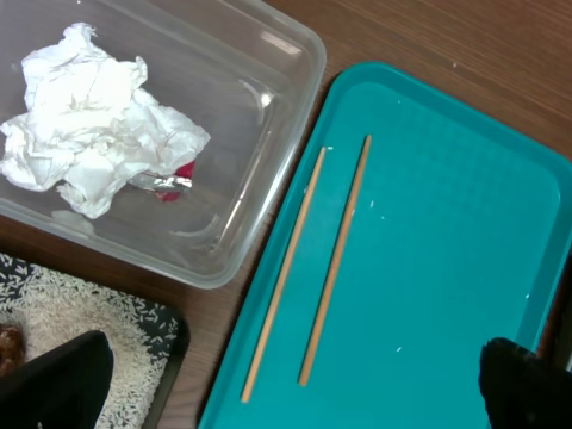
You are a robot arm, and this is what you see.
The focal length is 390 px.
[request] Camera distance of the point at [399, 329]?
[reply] 0.378 m
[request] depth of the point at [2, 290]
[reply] 0.309 m
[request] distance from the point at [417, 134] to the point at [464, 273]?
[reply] 0.151 m
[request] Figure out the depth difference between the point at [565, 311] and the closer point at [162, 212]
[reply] 0.078 m
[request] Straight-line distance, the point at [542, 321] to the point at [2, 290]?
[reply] 0.506 m
